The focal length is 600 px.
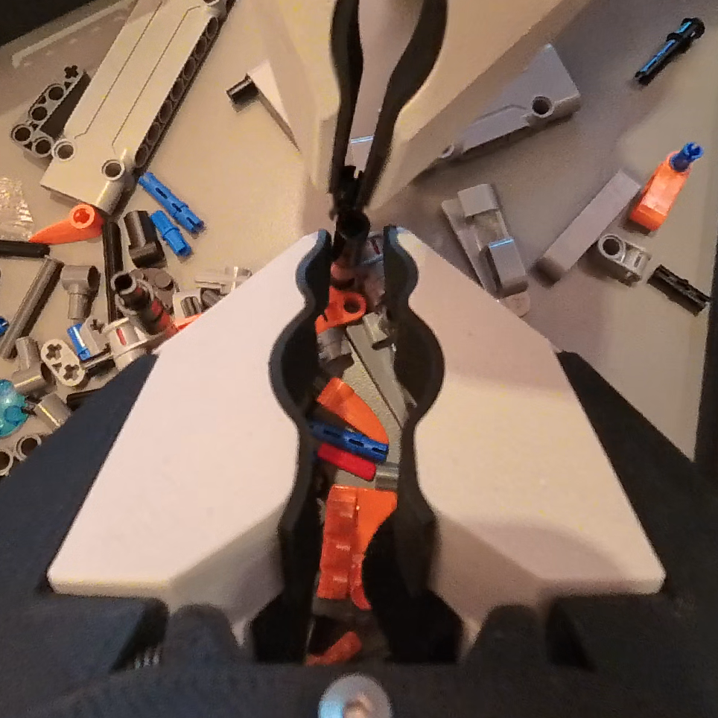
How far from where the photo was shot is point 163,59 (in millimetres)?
174

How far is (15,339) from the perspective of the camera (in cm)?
16.8

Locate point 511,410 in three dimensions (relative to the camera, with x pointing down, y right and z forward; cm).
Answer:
(0.6, 2.1, 8.5)

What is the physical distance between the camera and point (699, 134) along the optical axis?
174 millimetres

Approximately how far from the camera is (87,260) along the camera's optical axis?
175 millimetres

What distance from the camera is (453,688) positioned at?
0.054 m

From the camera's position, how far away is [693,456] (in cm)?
16.2

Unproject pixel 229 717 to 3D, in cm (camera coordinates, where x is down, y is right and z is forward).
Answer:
(2.9, -1.1, 5.2)

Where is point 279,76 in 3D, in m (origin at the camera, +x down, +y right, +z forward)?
(-0.050, -0.014, 0.099)

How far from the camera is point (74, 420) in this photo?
0.275 ft

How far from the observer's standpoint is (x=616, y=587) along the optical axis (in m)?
0.065

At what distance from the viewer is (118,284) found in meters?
0.168
